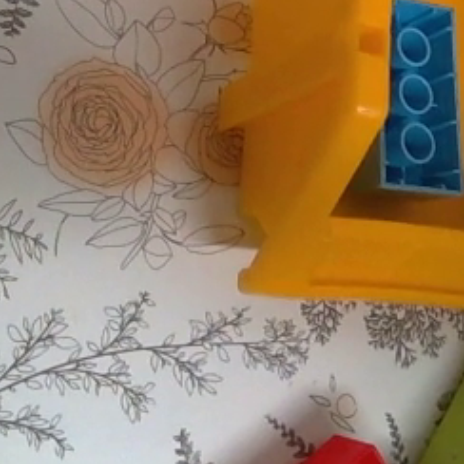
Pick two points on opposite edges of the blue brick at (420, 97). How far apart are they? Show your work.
Actual size ≈ 6.3 cm
Edge pixels: (420, 0), (420, 191)
Size in the image = 191 − 0 = 191 px
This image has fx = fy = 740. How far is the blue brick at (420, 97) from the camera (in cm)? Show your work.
Depth = focal length × actual size / size in the image = 740 × 6.3 / 191 = 24.4 cm
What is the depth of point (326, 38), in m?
0.178
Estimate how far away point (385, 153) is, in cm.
22.5
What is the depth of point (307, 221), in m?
0.182
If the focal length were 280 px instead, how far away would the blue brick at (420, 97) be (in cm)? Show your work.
Depth = focal length × actual size / size in the image = 280 × 6.3 / 191 = 9.2 cm
